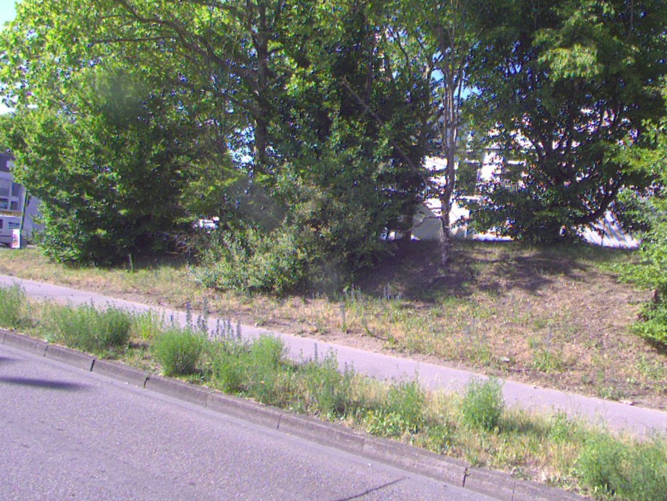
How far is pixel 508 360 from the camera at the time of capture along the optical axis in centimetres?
978

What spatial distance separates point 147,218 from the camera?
1926 centimetres

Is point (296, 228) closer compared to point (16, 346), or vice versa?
point (16, 346)

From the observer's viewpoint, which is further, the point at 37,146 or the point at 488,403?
the point at 37,146

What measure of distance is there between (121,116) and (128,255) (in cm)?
342

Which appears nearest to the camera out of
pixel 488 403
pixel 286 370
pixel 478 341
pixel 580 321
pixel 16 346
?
pixel 488 403

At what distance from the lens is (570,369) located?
934 centimetres

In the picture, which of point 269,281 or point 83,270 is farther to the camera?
point 83,270

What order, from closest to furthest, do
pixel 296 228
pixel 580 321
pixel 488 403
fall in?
pixel 488 403 → pixel 580 321 → pixel 296 228

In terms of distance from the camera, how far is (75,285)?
52.9 feet

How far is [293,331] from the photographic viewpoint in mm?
11911

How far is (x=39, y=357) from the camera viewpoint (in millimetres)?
8754

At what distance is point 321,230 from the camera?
14763 mm

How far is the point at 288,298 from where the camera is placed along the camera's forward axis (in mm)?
13987

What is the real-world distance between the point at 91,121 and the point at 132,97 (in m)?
1.39

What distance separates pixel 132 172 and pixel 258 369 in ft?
36.0

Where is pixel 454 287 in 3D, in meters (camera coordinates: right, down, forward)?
(2.51, 0.73, 13.22)

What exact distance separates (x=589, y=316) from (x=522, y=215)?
4.54 metres

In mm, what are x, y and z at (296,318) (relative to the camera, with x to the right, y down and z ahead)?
(-699, 1276, 12580)

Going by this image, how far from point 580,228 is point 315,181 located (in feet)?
20.5

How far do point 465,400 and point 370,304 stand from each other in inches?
240

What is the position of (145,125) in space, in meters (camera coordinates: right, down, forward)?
(-5.42, -3.50, 19.86)

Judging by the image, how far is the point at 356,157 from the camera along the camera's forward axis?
16.2m
